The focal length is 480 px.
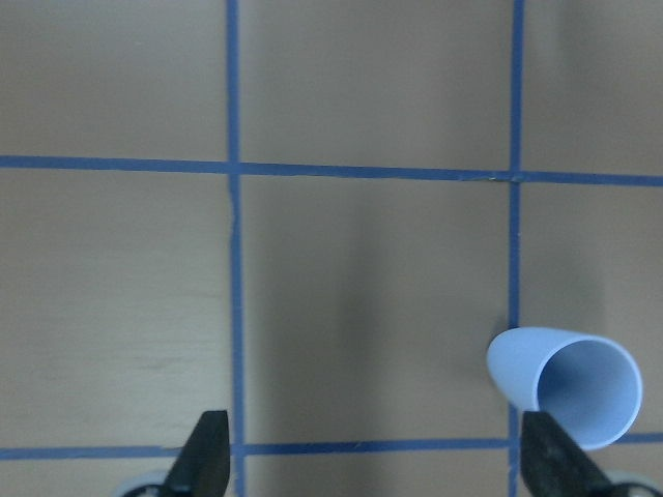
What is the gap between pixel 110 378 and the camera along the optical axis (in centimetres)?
40.0

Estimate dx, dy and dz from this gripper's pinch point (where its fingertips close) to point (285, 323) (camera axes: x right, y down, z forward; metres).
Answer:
(-0.054, 0.005, 0.252)

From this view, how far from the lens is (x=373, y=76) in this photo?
0.418 metres

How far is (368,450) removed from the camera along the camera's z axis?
0.419 metres

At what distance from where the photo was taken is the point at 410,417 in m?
0.422

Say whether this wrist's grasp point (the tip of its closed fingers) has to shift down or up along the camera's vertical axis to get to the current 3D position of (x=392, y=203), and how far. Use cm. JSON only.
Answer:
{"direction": "up", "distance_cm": 9.9}

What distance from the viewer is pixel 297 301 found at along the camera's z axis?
413mm

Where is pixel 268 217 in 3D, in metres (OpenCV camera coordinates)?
(-0.056, -0.028, 0.410)

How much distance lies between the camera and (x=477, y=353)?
0.426m

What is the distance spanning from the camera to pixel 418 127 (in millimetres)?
421

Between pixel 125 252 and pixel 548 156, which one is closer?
pixel 125 252

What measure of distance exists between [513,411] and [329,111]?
0.311 m

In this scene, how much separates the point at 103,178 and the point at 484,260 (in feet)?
1.093

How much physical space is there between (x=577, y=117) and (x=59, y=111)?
0.448 metres

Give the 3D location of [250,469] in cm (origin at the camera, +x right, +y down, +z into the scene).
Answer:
(-7.2, 18.7, 41.0)

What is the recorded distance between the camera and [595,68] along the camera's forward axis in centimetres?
43.4

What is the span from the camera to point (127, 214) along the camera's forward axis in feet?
1.313

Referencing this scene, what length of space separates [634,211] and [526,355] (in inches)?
7.80

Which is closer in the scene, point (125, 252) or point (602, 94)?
point (125, 252)

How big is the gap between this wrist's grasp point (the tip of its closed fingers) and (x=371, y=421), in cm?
27.5

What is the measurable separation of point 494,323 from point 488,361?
0.112ft

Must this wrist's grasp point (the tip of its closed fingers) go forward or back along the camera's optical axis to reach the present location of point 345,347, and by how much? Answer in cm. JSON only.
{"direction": "forward", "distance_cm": 25.6}

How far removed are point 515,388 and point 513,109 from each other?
0.791 ft

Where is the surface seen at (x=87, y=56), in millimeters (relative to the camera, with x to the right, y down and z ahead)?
(-204, -161, 397)
